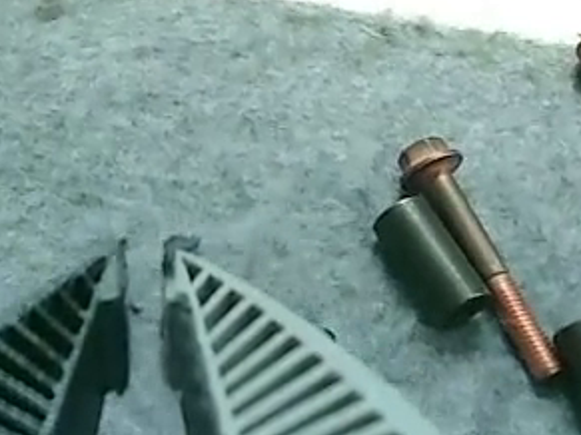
Any idea how far the surface at column 190, row 176 is from the surface at column 502, row 112?
A) 108mm B) 179mm
A
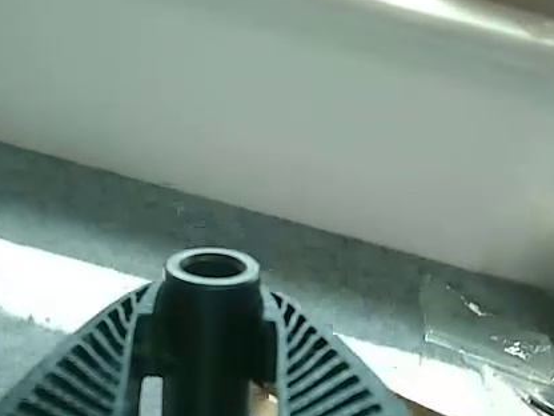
Any idea how far the surface at column 454, row 120 is from the surface at column 372, row 83?
A) 171mm B) 82mm
B
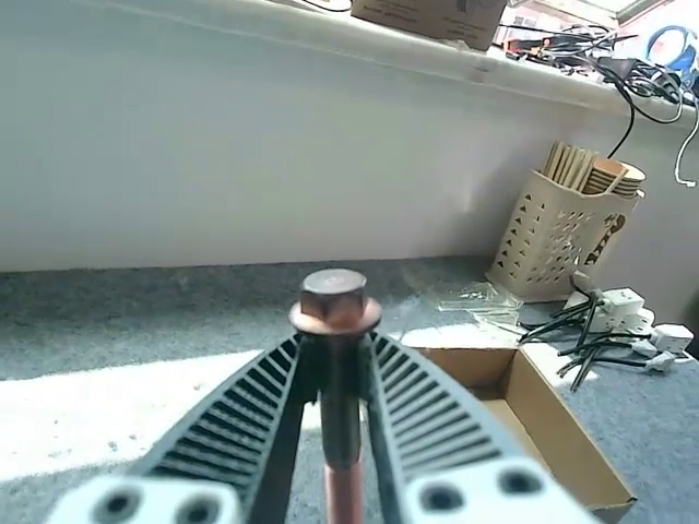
Any idea how far the surface at column 173, row 179 is from the surface at column 222, row 207?
A) 28mm B) 116mm C) 57mm
C
